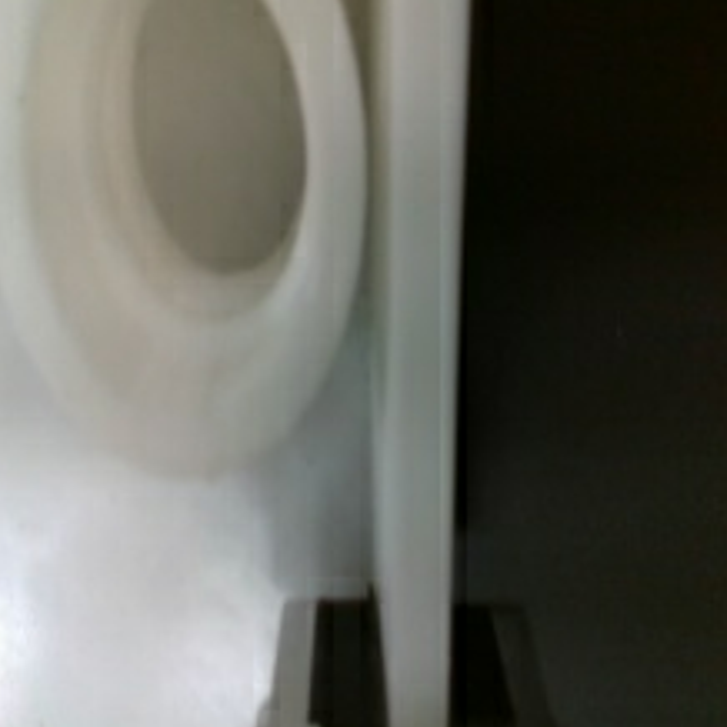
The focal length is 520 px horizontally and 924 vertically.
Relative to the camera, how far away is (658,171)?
0.084m

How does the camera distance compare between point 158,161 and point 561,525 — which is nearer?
point 158,161

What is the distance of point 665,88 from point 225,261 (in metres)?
0.069

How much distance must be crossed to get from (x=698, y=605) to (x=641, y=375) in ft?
0.111

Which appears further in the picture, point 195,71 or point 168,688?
point 168,688

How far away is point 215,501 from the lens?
0.088 meters

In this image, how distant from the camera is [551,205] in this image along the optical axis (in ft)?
0.274

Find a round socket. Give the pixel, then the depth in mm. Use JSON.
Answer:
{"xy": [205, 158], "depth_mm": 75}

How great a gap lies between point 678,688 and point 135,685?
0.106 meters

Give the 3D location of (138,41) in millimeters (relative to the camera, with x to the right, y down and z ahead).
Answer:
(-30, -24, 71)

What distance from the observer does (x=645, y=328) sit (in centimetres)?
9.0

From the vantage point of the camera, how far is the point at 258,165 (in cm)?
7.6

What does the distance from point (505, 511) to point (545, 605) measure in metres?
0.015

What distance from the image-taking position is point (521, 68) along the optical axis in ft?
0.253

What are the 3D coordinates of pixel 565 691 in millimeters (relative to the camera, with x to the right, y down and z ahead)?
(40, 37, 105)

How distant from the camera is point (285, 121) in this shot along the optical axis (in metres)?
0.075

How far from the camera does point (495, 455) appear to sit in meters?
0.087
